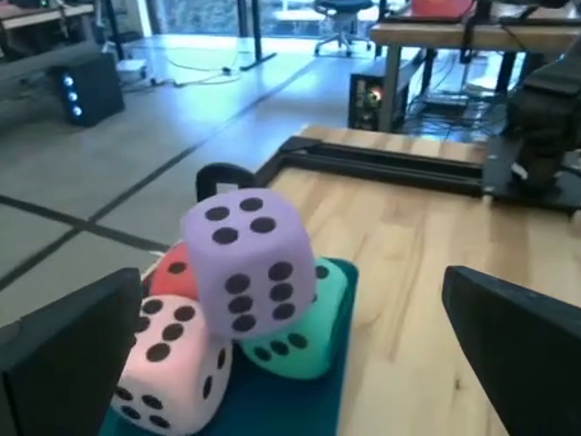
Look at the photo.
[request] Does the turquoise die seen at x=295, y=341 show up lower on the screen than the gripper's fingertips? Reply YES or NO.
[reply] YES.
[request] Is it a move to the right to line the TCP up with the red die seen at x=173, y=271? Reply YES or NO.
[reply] NO.
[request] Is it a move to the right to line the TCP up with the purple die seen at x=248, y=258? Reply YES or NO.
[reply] NO.
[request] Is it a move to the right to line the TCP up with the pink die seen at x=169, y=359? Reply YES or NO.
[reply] NO.
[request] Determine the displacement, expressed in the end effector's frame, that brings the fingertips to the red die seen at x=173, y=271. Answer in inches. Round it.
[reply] Move 3 in left, 5 in down and 9 in forward.
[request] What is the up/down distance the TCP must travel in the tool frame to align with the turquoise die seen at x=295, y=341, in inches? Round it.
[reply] 6 in down in the wrist view.
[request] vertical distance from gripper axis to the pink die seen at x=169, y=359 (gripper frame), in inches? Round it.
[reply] It's 5 in down.
